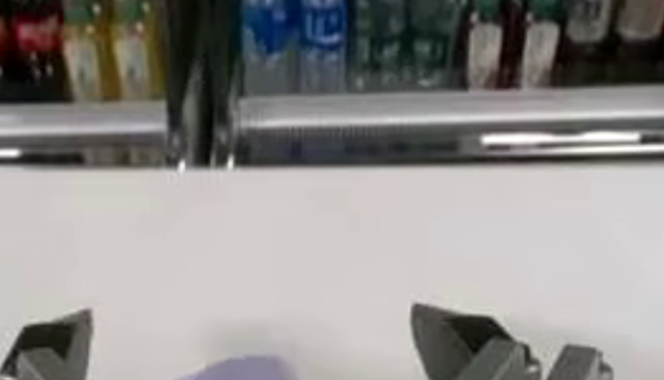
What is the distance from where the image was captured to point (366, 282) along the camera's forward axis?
275 millimetres

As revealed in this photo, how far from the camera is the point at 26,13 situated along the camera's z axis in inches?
43.62

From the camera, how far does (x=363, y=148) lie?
3.855ft

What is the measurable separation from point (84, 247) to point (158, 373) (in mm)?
68

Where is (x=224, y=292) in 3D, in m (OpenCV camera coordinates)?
(-0.035, 0.033, 0.271)

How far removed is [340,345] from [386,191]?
8.0 cm

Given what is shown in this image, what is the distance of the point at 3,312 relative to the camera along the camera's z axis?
0.858ft

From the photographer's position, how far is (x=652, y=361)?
24.8 centimetres

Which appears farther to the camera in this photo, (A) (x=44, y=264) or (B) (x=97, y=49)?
(B) (x=97, y=49)

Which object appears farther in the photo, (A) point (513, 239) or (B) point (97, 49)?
(B) point (97, 49)

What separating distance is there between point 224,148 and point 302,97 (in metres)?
0.13

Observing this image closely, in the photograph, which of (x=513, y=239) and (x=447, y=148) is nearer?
(x=513, y=239)

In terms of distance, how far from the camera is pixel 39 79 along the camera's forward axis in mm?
1173

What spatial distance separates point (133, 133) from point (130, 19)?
15.4 centimetres

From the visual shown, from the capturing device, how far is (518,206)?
30.9 cm

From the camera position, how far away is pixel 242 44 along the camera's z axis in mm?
1153

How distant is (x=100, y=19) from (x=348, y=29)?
34.1 centimetres

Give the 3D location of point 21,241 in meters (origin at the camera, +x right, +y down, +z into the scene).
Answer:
(-0.110, 0.018, 0.291)

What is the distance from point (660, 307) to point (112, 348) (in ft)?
0.56

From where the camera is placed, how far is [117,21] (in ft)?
3.70

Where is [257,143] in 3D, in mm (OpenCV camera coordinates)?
(-105, -64, 1154)
